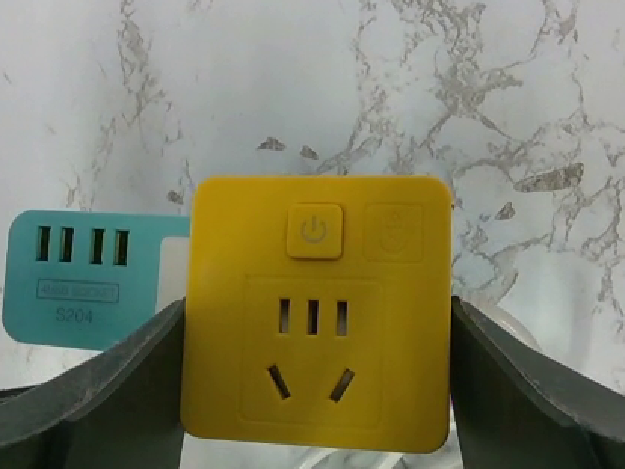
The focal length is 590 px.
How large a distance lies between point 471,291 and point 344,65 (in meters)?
0.114

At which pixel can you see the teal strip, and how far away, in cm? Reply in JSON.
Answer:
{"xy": [89, 278], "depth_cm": 20.8}

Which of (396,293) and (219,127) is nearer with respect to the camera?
(396,293)

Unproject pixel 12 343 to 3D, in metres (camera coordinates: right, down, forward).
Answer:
(-0.187, 0.068, 0.372)

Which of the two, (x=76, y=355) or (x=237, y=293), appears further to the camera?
(x=76, y=355)

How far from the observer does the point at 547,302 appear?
0.237 meters

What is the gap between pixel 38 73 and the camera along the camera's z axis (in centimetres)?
33.9

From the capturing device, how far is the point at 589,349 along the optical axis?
0.232 meters

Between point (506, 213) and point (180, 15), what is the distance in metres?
0.185

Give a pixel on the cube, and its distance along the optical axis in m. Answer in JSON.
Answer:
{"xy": [314, 315], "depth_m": 0.128}

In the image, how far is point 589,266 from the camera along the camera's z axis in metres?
0.229

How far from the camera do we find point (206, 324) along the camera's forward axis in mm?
129

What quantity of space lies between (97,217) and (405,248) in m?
0.127

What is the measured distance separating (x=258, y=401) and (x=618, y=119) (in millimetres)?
177

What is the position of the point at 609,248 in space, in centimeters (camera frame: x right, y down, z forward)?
(11.5, 0.5, 22.5)

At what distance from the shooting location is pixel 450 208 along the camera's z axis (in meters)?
0.126

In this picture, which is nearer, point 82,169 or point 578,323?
point 578,323

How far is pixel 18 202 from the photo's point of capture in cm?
35.7

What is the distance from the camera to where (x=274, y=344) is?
0.125 m
